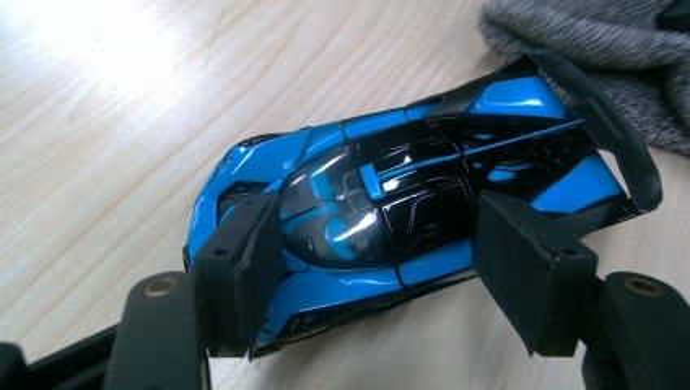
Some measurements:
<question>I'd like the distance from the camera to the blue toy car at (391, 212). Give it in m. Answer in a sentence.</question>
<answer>The distance from the camera to the blue toy car at (391, 212) is 0.103 m.</answer>
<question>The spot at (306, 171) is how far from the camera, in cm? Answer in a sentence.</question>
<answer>Looking through the camera, the spot at (306, 171) is about 10.1 cm away.</answer>
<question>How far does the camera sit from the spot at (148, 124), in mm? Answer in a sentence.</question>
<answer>From the lens, the spot at (148, 124) is about 155 mm away.</answer>
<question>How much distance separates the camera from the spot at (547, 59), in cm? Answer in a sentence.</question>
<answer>Along the camera's viewing axis, the spot at (547, 59) is 12.6 cm out.</answer>
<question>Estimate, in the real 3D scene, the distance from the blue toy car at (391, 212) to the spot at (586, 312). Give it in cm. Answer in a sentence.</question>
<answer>The 3D distance between the blue toy car at (391, 212) and the spot at (586, 312) comes to 5.3 cm.</answer>
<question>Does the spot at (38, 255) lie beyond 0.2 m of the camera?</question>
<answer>nope</answer>
